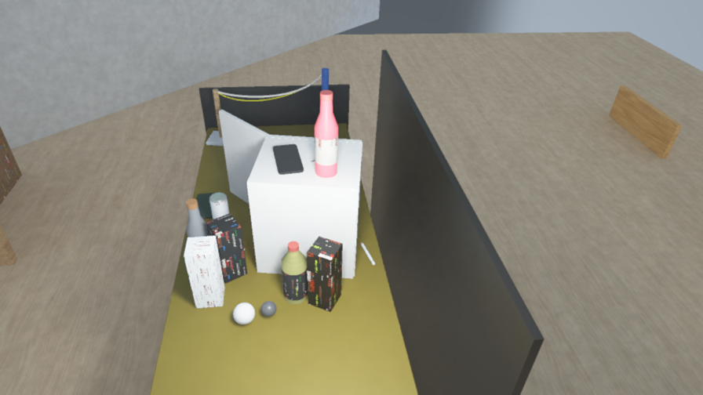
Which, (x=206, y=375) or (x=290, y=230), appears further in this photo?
(x=290, y=230)

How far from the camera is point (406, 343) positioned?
191.2 cm

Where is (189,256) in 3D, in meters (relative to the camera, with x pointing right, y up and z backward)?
(-0.410, -0.150, -1.221)

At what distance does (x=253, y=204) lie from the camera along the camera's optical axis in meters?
1.300

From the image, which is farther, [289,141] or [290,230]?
[289,141]

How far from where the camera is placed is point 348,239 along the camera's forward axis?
1.354 metres

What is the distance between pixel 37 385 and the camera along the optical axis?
1987mm

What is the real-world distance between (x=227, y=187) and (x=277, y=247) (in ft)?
1.684

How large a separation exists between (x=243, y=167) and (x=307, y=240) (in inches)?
16.61

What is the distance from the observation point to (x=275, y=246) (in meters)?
1.386

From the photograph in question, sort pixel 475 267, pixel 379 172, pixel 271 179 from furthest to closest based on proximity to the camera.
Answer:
pixel 379 172 → pixel 271 179 → pixel 475 267

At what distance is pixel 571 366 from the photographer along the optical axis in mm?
2143

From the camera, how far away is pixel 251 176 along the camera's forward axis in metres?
1.279

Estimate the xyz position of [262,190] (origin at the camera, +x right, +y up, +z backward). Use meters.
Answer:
(-0.235, 0.018, -1.271)

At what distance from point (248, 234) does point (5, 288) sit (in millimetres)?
1630

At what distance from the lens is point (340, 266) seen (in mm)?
1313

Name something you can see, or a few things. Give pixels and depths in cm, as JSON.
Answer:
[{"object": "bottle", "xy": [326, 138], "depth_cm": 121.2}, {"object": "ball", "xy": [268, 309], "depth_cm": 129.4}, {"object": "box", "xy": [205, 271], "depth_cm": 125.8}]

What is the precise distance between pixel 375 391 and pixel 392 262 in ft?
3.149
